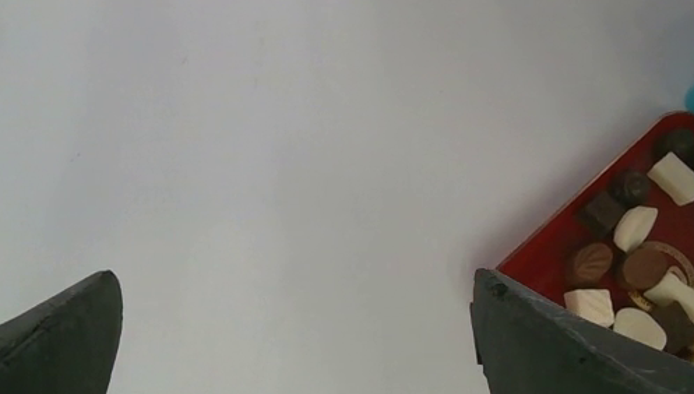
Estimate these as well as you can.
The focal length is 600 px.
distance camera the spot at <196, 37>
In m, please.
The camera is 0.486 m from the spot at <196, 37>.
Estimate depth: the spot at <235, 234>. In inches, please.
I'd estimate 16.7 in.
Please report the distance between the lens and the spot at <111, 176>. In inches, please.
About 17.0 in from the camera.
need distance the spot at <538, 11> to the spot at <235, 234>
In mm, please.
I'd say 322 mm.
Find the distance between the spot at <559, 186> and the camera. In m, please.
The spot at <559, 186> sits about 0.463 m away.
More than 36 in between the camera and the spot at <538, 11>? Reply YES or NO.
NO
